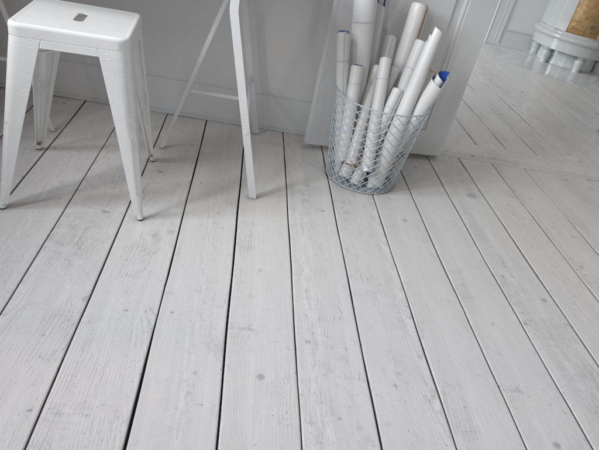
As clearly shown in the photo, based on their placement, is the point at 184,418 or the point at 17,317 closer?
the point at 184,418

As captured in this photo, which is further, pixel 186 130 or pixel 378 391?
pixel 186 130

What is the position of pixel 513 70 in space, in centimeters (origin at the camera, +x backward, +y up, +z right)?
(-442, 130, 183)

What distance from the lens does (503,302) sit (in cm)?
162

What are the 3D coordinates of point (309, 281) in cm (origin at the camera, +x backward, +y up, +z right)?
(-152, -17, 3)

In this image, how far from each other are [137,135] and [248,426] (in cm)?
87

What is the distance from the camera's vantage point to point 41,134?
182 cm

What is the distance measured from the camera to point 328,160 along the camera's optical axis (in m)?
2.10

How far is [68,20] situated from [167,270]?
28.6 inches

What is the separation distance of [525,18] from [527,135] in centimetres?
272

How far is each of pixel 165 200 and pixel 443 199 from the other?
1113 mm

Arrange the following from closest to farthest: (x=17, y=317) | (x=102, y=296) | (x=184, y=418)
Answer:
(x=184, y=418)
(x=17, y=317)
(x=102, y=296)

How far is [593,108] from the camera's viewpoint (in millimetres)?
3867

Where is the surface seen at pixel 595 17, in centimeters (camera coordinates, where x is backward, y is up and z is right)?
(-456, 180, 260)

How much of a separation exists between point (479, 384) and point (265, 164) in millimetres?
1166

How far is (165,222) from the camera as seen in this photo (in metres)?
1.62

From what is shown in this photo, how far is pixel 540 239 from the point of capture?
2.01 m

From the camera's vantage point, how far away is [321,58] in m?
2.09

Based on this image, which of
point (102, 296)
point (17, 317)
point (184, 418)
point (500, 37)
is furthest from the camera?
point (500, 37)

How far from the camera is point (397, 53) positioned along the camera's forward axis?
2.02 metres

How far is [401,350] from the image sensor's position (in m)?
1.35

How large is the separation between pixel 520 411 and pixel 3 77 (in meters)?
2.28

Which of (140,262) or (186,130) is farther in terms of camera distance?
(186,130)
